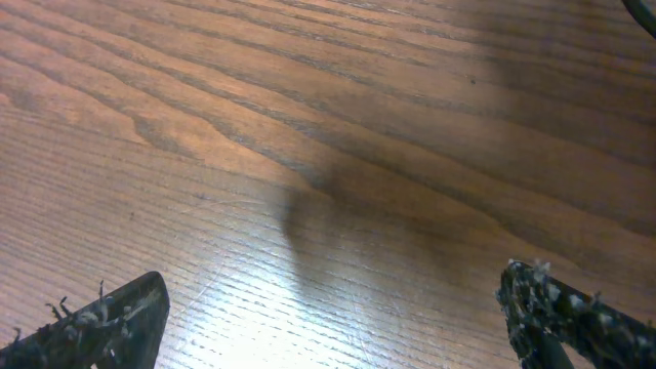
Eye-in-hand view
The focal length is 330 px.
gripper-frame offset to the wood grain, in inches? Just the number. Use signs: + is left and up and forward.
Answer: (0.2, 0.8, 2.9)
